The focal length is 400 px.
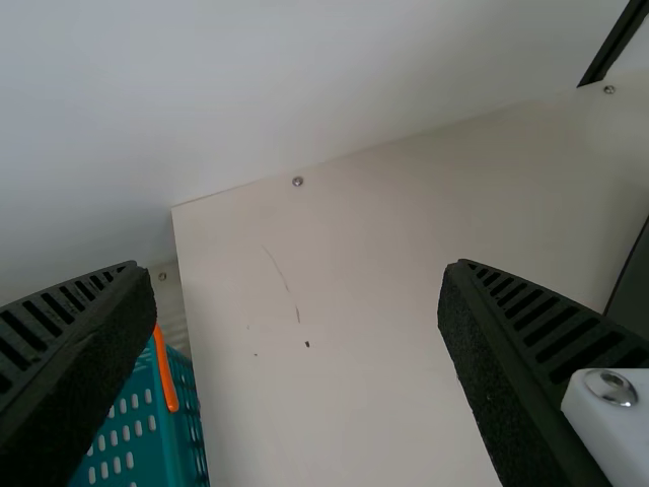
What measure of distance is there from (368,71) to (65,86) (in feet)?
0.945

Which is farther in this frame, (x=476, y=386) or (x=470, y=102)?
(x=470, y=102)

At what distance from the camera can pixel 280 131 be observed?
0.462 metres

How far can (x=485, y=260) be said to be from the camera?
458mm

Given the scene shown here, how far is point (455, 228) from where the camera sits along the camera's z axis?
1.568 feet

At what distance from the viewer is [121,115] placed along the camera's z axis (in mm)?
383

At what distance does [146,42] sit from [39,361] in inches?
12.93

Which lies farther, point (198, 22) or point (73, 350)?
point (198, 22)

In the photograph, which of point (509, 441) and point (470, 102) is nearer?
point (509, 441)

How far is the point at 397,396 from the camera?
1.333 ft

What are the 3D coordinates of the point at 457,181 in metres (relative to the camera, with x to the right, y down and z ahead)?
(0.170, -0.072, 0.505)

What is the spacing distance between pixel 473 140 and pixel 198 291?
406mm

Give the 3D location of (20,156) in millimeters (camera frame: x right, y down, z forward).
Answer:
(-306, -81, 394)

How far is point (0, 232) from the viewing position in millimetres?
484

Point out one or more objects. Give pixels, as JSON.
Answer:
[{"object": "orange handle", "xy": [164, 369]}]

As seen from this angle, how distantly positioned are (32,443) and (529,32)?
526mm

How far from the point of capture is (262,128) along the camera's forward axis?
0.450 meters

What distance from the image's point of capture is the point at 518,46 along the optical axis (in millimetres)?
444
